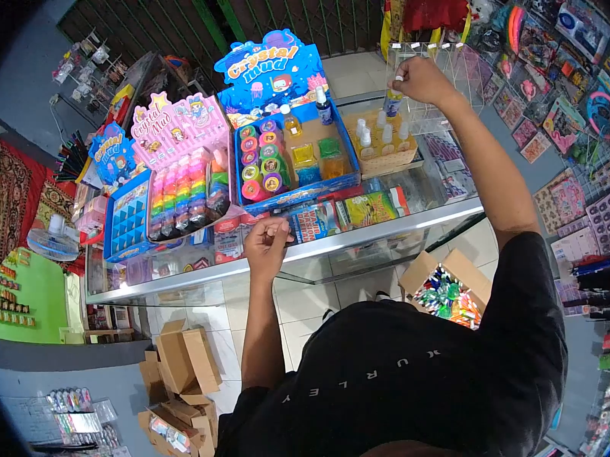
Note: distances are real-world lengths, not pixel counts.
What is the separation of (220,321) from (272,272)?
1.393 meters

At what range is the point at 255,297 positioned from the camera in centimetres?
43.0

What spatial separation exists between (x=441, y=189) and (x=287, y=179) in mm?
454

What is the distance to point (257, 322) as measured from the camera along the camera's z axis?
0.420 metres

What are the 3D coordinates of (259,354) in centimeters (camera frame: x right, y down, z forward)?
(-9.2, 24.4, 40.4)

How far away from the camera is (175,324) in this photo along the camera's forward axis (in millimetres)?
1411

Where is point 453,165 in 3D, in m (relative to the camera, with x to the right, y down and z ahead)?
(0.429, -0.187, 0.566)

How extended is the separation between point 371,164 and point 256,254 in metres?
0.282

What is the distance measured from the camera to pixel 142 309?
65.81 inches

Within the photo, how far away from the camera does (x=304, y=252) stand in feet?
1.565

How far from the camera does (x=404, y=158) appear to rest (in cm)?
44.4

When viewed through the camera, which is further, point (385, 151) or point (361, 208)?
point (361, 208)

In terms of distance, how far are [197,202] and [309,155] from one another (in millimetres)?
277

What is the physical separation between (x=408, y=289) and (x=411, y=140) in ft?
1.936

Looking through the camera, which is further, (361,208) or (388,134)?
(361,208)

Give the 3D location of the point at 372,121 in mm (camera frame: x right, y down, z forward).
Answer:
(144, -233, 458)

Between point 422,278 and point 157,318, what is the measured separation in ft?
6.806

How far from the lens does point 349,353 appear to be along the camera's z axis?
54.9cm

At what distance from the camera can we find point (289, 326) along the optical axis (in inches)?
57.18

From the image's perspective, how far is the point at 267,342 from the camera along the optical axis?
416 mm
